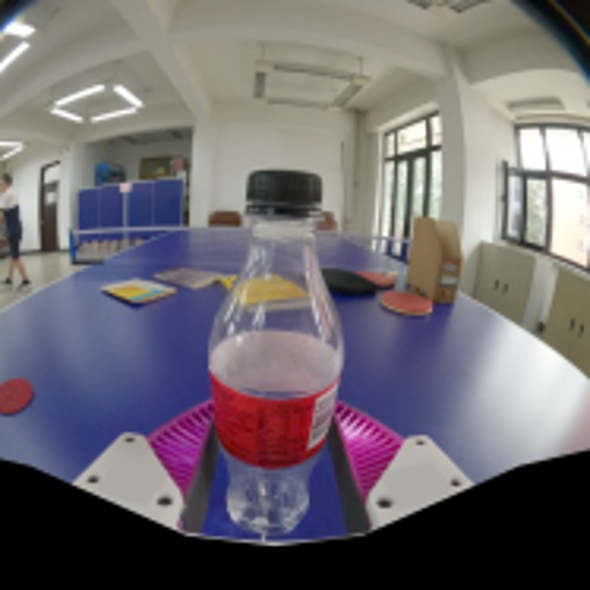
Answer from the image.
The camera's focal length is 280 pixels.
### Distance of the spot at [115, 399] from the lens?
approximately 0.3 meters

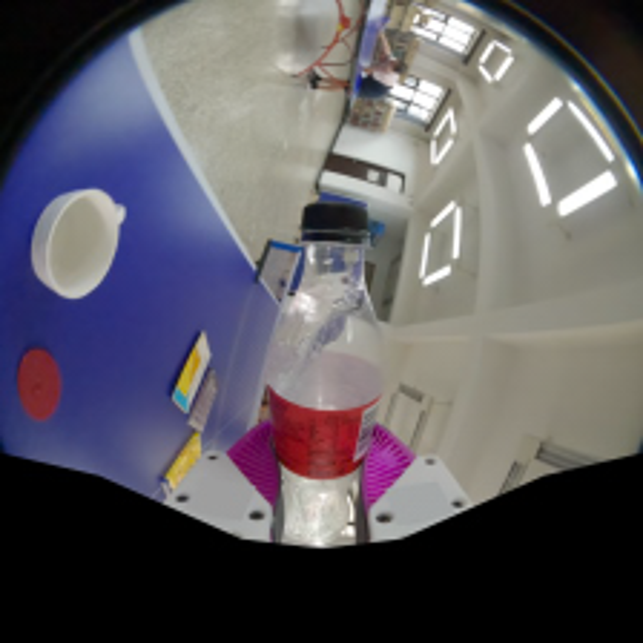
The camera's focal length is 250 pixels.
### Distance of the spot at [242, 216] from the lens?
approximately 2.5 meters

